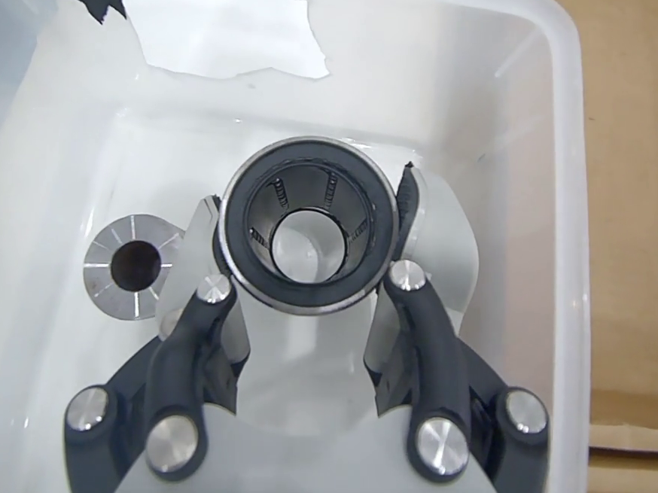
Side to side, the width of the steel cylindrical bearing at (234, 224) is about 5.1 cm.
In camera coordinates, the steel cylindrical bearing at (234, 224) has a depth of 10.5 cm.
